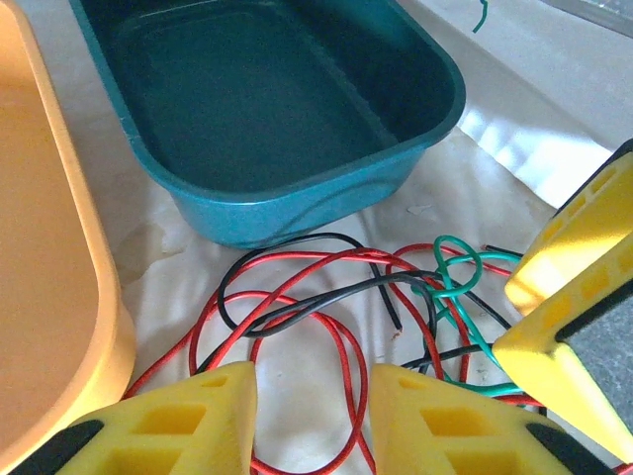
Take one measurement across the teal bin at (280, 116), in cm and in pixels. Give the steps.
Real size ~ 14.5 cm
Edge pixels: (122, 124), (454, 124)
Size in pixels = 454 - 122 = 332 px
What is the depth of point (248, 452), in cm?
8.6
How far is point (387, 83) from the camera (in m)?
0.242
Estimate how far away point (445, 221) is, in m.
0.231
